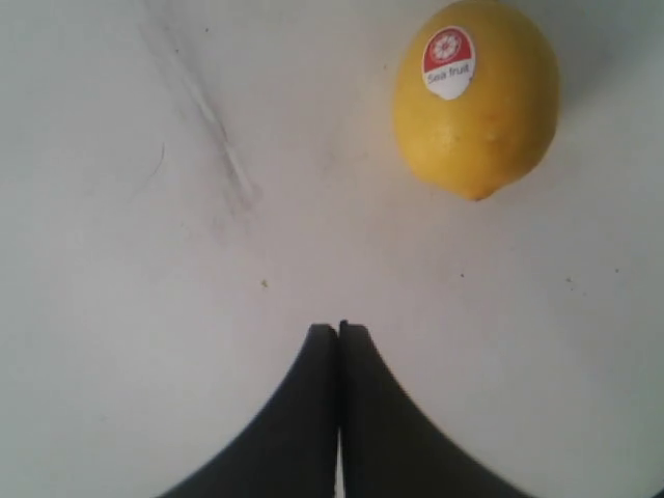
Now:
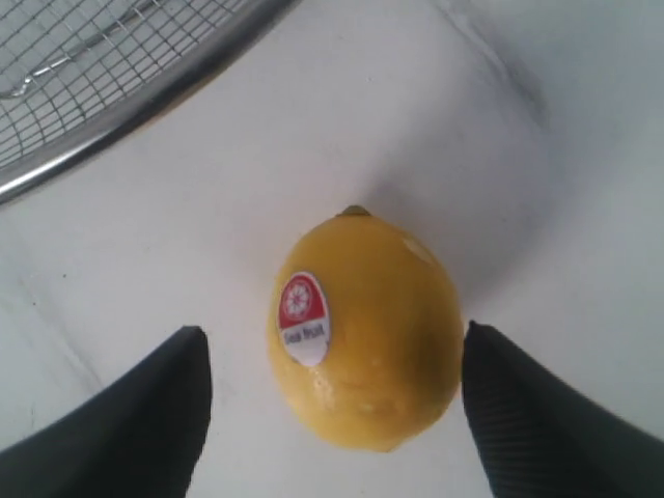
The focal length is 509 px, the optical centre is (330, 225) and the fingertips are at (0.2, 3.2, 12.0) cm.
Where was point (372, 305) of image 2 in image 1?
[511, 54]
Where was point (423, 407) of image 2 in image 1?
[526, 153]
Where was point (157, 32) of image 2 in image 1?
out of view
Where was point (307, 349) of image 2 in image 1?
[450, 84]
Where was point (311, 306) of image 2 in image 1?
[460, 50]
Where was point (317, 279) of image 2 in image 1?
[466, 30]
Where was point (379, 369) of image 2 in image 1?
[507, 106]
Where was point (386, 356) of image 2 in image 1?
[515, 97]
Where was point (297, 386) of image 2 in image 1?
[425, 125]
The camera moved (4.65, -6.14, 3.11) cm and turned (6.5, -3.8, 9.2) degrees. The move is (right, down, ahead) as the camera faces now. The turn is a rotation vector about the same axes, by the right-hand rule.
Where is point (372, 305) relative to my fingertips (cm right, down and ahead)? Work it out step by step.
Same point in image 1: (511, 54)
Lens distortion: small
Without the rotation = (511, 54) rotated by (-6.5, 3.8, -9.2) degrees = (518, 84)
Shift in y = 84 - 305 = -221 px
Pixels from centre = 84 - 225 = -141 px
Depth = (focal length · move down - pixels from centre · move ahead) / shift = (509 · (-6.14) - (-141) · 3.11) / (-221) = (-3125.26 - (-438.51)) / (-221) = -2686.75 / (-221) = 12.2 cm
Right of the camera = (x - centre x) · depth / focal length = (372 - 330) · 12.2 / 509 = 1.0 cm
Down from the camera = (y - centre y) · depth / focal length = (305 - 225) · 12.2 / 509 = 1.9 cm
From the fingertips = (right, down, depth) - fingertips = (1.0, 1.9, 12.2) - (0.2, 3.2, 12.0) = (0.8, -1.3, 0.2) cm
Would the fingertips close on that exact spot? maybe
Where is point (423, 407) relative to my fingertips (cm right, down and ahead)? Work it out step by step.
Same point in image 1: (526, 153)
Lens distortion: small
Without the rotation = (526, 153) rotated by (-6.5, 3.8, -9.2) degrees = (553, 176)
Shift in y = 176 - 407 = -231 px
Pixels from centre = 176 - 225 = -49 px
Depth = (focal length · move down - pixels from centre · move ahead) / shift = (509 · (-6.14) - (-49) · 3.11) / (-231) = (-3125.26 - (-152.39)) / (-231) = -2972.87 / (-231) = 12.9 cm
Right of the camera = (x - centre x) · depth / focal length = (423 - 330) · 12.9 / 509 = 2.4 cm
Down from the camera = (y - centre y) · depth / focal length = (407 - 225) · 12.9 / 509 = 4.6 cm
From the fingertips = (right, down, depth) - fingertips = (2.4, 4.6, 12.9) - (0.2, 3.2, 12.0) = (2.2, 1.4, 0.9) cm
Would the fingertips close on that exact spot? maybe
